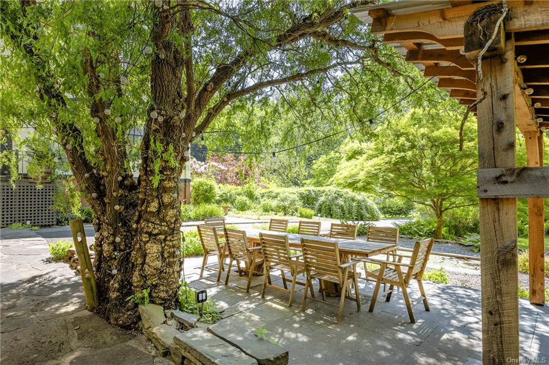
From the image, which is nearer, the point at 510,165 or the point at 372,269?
the point at 510,165

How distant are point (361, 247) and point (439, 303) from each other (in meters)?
1.22

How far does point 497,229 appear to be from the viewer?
1.86 metres

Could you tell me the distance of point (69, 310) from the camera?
3.82 m

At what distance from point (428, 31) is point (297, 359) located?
8.88 feet

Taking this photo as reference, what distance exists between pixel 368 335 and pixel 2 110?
4.11 meters

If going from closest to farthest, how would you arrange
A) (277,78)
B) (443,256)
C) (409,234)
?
(277,78) < (443,256) < (409,234)

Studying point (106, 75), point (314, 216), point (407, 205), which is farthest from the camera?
point (407, 205)

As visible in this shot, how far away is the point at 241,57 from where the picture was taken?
3.74m

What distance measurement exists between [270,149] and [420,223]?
6.81 metres

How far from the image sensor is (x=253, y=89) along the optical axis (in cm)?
417

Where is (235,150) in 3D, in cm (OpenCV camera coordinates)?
(-88, -74, 735)

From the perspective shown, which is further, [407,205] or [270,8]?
[407,205]

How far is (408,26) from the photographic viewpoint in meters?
2.24

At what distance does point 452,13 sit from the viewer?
2057 mm

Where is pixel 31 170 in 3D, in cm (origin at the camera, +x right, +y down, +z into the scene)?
(-299, -14, 398)

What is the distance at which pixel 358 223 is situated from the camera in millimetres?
11484

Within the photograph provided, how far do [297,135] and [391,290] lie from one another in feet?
10.5

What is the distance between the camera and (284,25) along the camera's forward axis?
13.6 feet

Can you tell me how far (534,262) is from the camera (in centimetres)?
401

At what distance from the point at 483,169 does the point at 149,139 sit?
9.60 feet

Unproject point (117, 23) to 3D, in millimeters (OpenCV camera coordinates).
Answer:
(-1287, -1304, 2650)

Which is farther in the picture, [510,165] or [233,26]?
[233,26]
